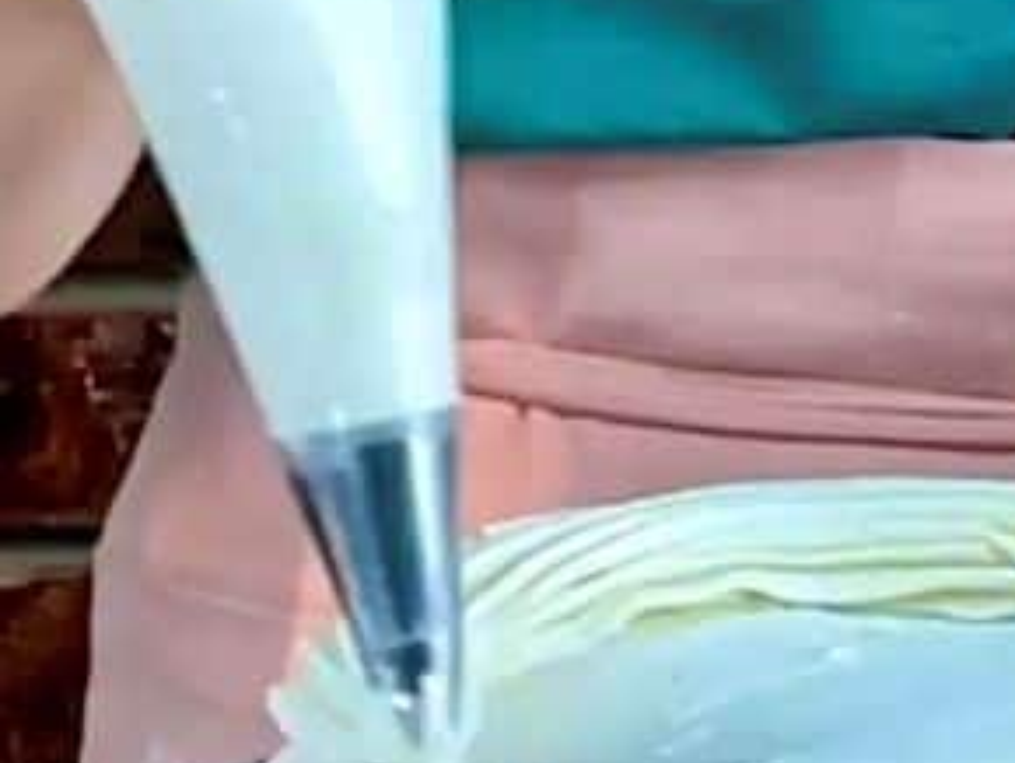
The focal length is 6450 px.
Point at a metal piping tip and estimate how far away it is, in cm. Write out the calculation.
Pixel: (393, 558)
Endpoints: (365, 428), (432, 747)
Apparent span = √((432 - 365)² + (747 - 428)²) = 326 px
Actual span ≈ 4.2 cm
Distance = focal length × actual span / apparent span = 6450 × 4.2 / 326 = 83.1 cm
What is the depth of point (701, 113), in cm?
120.3
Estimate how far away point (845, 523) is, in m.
1.06
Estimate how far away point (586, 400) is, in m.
1.23
